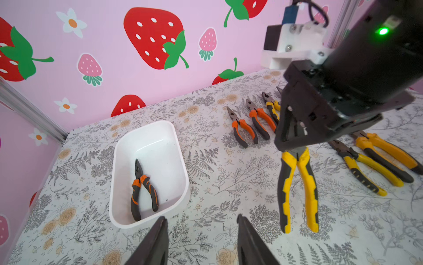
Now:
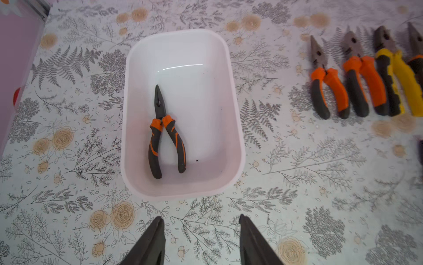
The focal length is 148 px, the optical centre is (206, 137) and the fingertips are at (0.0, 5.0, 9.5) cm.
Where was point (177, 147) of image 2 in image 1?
[150, 193]
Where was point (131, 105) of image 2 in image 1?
[119, 177]
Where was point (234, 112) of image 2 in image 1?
[180, 160]
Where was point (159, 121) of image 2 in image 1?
[138, 180]
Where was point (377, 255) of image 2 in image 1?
[307, 227]
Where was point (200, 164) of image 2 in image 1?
[168, 201]
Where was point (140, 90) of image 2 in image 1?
[125, 165]
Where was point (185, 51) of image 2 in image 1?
[152, 134]
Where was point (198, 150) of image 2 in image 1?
[166, 192]
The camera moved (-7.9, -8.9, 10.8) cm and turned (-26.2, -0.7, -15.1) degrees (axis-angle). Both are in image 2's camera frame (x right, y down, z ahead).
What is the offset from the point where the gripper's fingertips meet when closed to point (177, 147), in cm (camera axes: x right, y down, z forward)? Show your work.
Match in image 1: (150, 193)
Lens distortion: small, but non-square pixels can throw off triangulation
Depth by eye ≈ 23.0 cm
Right of the camera = (x - centre x) · depth / focal length = (177 - 206) · 23.0 / 148 = -4.5 cm
Down from the camera = (y - centre y) · depth / focal length = (147 - 137) · 23.0 / 148 = 1.6 cm
From the fingertips = (right, down, depth) - fingertips = (-4.5, 1.6, 23.0) - (0.0, 5.0, 9.5) = (-4.5, -3.4, 13.5) cm
Is that point where the fingertips would close? no
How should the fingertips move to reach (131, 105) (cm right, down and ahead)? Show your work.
Match in image 1: (119, 177)
Lens distortion: small, but non-square pixels can throw off triangulation
Depth by eye ≈ 22.2 cm
Right of the camera ≈ -11.2 cm
Down from the camera ≈ -4.4 cm
From the fingertips = (right, down, depth) - fingertips = (-11.2, -4.4, 22.2) - (0.0, 5.0, 9.5) = (-11.2, -9.4, 12.7) cm
Is that point where the fingertips would close? no
